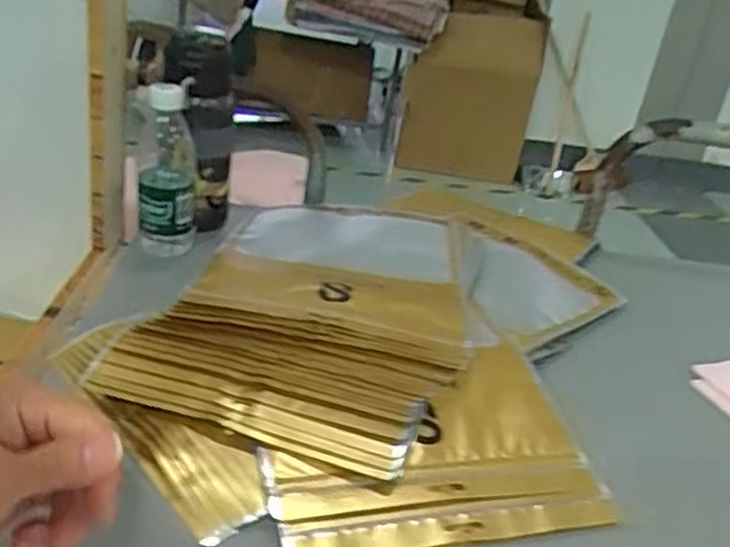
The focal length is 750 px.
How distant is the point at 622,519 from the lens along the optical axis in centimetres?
54.5

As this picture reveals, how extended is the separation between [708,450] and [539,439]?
18.6 cm

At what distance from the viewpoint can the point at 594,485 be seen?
55.7 centimetres

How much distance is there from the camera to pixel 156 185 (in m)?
0.79

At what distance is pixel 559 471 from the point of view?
0.56 meters

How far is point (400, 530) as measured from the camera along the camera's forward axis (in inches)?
19.17

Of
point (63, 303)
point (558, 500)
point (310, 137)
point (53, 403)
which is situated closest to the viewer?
point (53, 403)

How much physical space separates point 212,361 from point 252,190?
104.5cm

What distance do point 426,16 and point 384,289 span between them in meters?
2.09

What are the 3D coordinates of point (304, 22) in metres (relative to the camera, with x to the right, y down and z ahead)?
(-0.216, -0.902, 2.688)

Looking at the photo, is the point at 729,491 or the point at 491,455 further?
the point at 729,491

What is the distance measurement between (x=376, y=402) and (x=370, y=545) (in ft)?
0.35

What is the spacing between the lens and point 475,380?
23.81 inches

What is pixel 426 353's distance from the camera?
0.60 meters

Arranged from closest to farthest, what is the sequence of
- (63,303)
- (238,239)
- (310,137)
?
(63,303)
(238,239)
(310,137)

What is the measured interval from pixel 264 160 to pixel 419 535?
3.807 feet

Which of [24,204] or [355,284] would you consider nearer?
[355,284]

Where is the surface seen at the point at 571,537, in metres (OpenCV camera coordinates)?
(0.143, 0.183, 0.517)

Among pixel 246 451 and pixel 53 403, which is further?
pixel 246 451

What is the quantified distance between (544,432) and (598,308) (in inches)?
10.13

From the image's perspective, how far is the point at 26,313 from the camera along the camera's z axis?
83.7 centimetres

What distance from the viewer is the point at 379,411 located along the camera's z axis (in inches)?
21.29

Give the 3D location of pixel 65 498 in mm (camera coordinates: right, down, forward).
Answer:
(-143, 108, 358)
